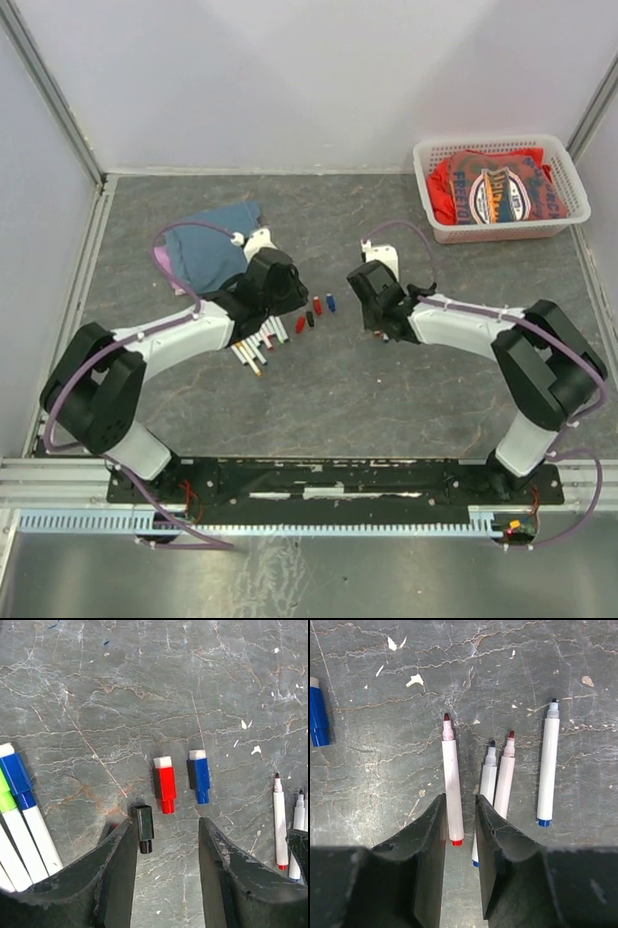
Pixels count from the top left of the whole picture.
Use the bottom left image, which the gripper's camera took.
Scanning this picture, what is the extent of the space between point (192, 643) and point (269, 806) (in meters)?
0.152

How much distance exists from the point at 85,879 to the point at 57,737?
0.143 meters

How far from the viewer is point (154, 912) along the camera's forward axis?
0.237 m

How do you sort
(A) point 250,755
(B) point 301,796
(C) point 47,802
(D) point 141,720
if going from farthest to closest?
1. (B) point 301,796
2. (A) point 250,755
3. (D) point 141,720
4. (C) point 47,802

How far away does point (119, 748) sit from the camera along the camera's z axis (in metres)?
0.223

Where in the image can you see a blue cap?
(199, 776)

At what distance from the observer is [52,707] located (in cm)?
20.5

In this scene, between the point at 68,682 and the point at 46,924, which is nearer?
the point at 46,924

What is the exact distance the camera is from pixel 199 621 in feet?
0.800

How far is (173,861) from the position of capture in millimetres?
242

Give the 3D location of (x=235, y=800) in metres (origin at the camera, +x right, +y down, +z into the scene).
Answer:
(0.068, 0.022, 0.263)

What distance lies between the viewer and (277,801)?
276 millimetres

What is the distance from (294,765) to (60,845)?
21.4cm

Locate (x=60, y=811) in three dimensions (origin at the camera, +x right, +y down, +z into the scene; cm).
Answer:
(-6.1, 2.4, 20.8)

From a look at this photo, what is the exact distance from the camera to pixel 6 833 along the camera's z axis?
0.648 ft

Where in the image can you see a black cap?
[143, 827]

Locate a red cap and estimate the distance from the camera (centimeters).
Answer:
(164,782), 22.3 centimeters

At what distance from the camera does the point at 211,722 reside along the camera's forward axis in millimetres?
251

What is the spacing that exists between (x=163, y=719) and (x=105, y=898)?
0.175 m

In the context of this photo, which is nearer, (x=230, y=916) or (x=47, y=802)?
(x=230, y=916)
